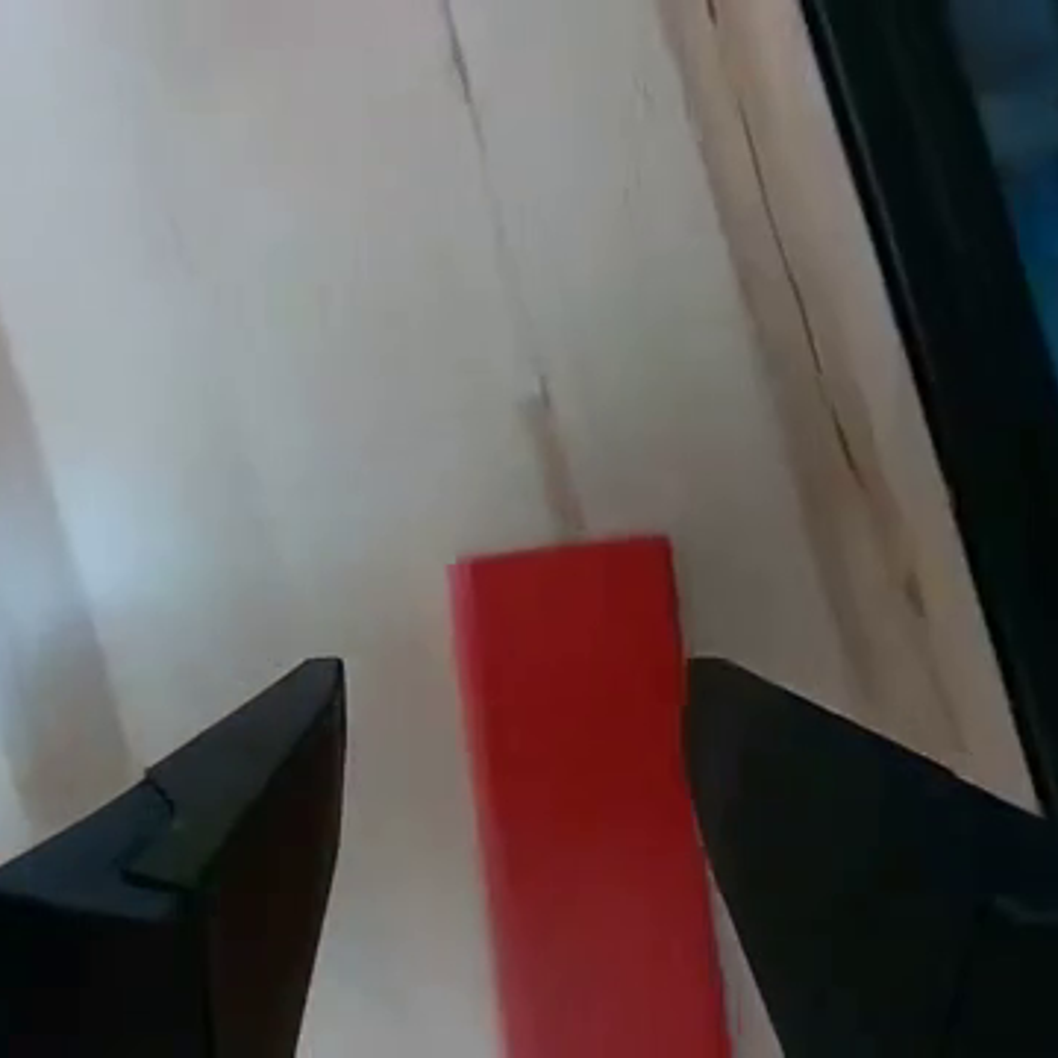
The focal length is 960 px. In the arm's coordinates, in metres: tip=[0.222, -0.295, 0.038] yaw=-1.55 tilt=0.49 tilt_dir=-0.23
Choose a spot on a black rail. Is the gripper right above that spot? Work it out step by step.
Black rail: pixel (968, 442)
Where the gripper would land: (481, 699)
Offset right in the image: about 0.077 m
Offset up in the image: about 0.037 m
Image right, in the arm's axes = (cos(yaw), sin(yaw)) = (cos(-1.55), sin(-1.55)) = (0.021, -1.000)
Image up, in the arm's axes = (-sin(yaw), cos(yaw)) = (1.000, 0.021)
Move = offset right * image right + offset up * image up = 0.077 * (0.021, -1.000) + 0.037 * (1.000, 0.021) = (0.039, -0.076) m
New position = tip + move = (0.222, -0.295) + (0.039, -0.076) = (0.261, -0.371) m
Distance to move = sqrt(0.039^2 + (-0.076)^2) = 0.085 m
Lined up (within 0.02 m)? 0.085 >= 0.02, so no
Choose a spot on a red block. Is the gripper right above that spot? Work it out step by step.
Red block: pixel (580, 794)
Where the gripper would land: (481, 699)
Offset right in the image: about 0.013 m
Offset up in the image: about -0.012 m
Image right, in the arm's axes = (cos(yaw), sin(yaw)) = (cos(-1.55), sin(-1.55)) = (0.021, -1.000)
Image up, in the arm's axes = (-sin(yaw), cos(yaw)) = (1.000, 0.021)
Move = offset right * image right + offset up * image up = 0.013 * (0.021, -1.000) + (-0.012) * (1.000, 0.021) = (-0.012, -0.013) m
New position = tip + move = (0.222, -0.295) + (-0.012, -0.013) = (0.210, -0.308) m
Distance to move = sqrt((-0.012)^2 + (-0.013)^2) = 0.018 m
Lined up (within 0.02 m)? 0.018 < 0.02, so yes
